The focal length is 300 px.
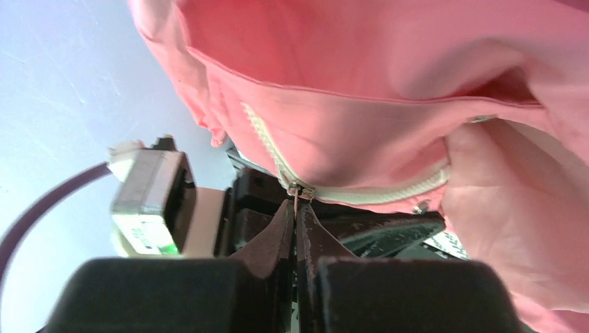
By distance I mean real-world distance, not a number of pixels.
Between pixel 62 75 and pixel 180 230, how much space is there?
0.60 metres

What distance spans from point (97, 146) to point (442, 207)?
2.180 ft

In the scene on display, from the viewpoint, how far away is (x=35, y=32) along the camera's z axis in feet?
1.75

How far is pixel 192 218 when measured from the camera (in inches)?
6.75

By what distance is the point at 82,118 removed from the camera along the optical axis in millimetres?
591

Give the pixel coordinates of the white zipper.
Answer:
(347, 195)

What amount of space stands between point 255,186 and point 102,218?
2.036 ft

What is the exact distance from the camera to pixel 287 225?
108 millimetres

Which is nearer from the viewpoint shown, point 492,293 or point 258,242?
point 492,293

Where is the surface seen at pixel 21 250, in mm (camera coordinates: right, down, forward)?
(-543, 160, 586)

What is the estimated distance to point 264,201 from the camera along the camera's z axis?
17.7 cm

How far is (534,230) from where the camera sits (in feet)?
0.44

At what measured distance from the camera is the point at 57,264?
62.2 cm

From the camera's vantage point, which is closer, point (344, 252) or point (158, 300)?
point (158, 300)

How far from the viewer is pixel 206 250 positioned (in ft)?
0.55

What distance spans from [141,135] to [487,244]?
26.49 inches

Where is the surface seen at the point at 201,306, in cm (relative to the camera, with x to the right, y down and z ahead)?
(-1.0, 1.4, 3.1)
